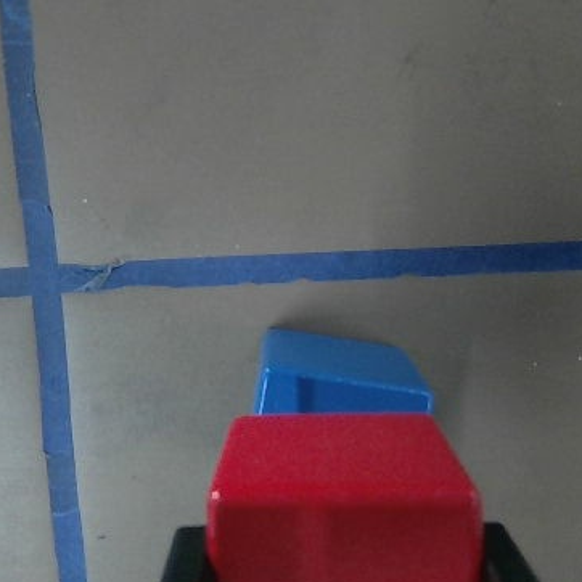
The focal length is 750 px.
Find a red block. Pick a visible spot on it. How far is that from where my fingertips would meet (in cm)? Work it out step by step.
Where the fingertips would meet: at (338, 565), depth ≈ 16.0 cm
Red block: at (346, 521), depth ≈ 13.3 cm
Ahead = object depth − fingertip depth = 13.3 − 16.0 = -2.7 cm
Right of the fingertips ≈ 0.0 cm
Down from the fingertips ≈ -1.7 cm
Straight-line distance = √(ahead² + right² + down²) = √((-2.7)² + 0.0² + (-1.7)²) = 3.2 cm
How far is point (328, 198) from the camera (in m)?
0.25
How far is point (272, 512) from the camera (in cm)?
13.4
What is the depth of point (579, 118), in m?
0.24
